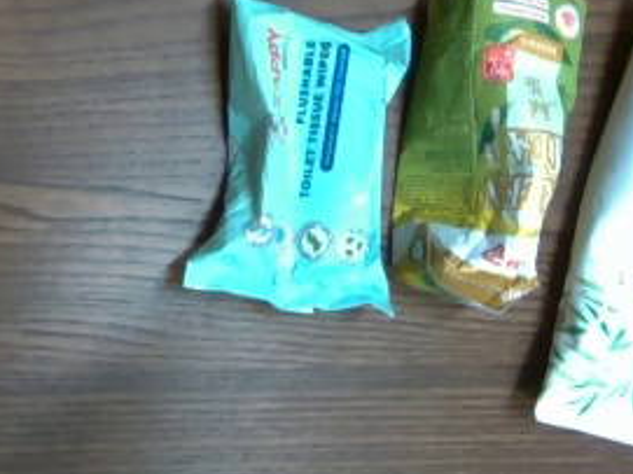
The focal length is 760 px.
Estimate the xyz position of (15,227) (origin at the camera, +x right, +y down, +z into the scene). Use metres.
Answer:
(-0.115, -0.003, 0.280)

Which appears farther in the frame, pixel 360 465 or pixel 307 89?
pixel 360 465

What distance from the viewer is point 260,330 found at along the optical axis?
0.310m

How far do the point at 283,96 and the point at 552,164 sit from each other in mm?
107

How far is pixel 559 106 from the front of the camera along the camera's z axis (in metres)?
0.305

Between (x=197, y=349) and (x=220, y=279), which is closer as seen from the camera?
(x=220, y=279)

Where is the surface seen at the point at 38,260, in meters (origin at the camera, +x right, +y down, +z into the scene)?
(-0.107, 0.009, 0.283)

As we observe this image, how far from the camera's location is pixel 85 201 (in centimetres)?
29.0

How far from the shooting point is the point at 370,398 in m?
0.324

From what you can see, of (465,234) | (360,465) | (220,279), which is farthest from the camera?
(360,465)

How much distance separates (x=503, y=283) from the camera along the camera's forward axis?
0.298m

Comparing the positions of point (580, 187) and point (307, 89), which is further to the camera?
point (580, 187)

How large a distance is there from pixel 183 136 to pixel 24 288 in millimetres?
86

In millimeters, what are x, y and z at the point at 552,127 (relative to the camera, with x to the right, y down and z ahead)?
(91, -43, 302)

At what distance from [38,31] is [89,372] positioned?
13.5 cm

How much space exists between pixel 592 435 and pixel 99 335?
22.3 centimetres

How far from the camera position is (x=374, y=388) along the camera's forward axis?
325mm

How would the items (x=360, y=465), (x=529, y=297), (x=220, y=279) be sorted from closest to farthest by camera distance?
(x=220, y=279) < (x=360, y=465) < (x=529, y=297)

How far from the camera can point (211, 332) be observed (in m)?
0.304

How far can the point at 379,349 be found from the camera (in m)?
0.327

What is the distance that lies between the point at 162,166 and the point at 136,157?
11 millimetres

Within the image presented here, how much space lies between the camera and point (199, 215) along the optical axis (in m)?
0.304

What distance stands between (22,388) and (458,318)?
0.183 m
